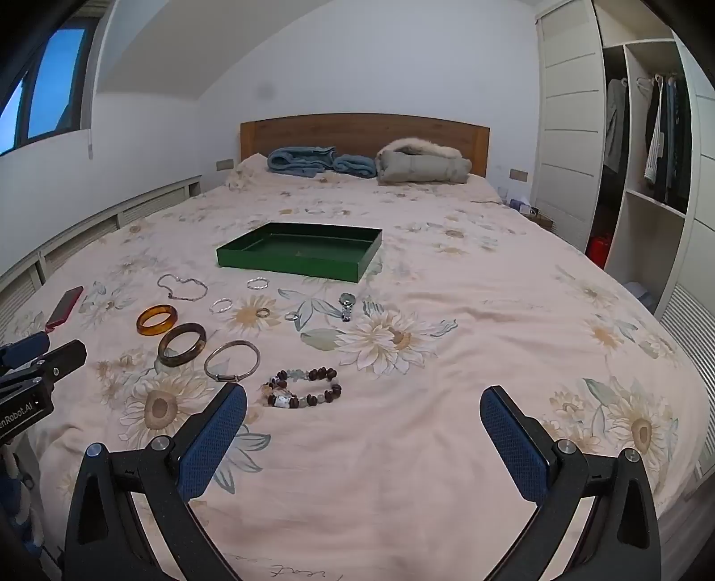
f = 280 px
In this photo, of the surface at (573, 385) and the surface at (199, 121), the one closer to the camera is the surface at (573, 385).
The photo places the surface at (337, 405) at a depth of twenty-five centimetres.
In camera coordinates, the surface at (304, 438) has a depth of twenty-two centimetres.
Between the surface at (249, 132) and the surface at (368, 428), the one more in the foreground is the surface at (368, 428).
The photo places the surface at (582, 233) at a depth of one hundred thirty-one centimetres.
